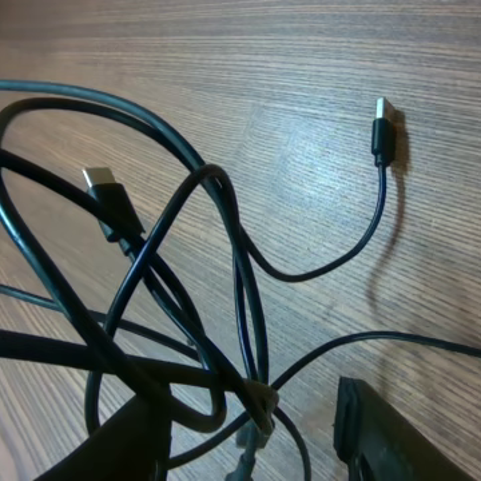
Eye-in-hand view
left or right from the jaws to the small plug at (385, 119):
Right.
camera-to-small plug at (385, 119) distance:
8 in.
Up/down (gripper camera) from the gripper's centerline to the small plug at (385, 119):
Up.
